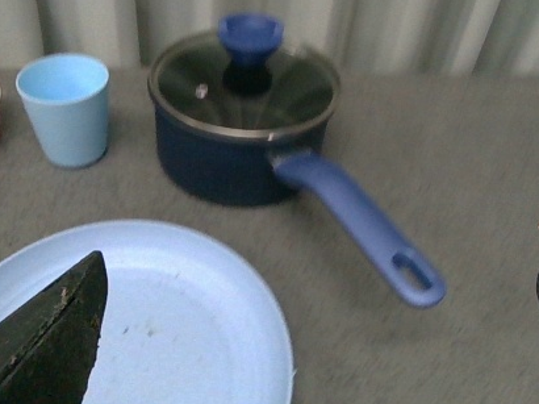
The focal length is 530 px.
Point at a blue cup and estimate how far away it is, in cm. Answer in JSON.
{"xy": [63, 88], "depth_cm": 49.7}
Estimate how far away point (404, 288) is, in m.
0.304
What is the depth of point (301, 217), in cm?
47.2
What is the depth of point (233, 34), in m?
0.443
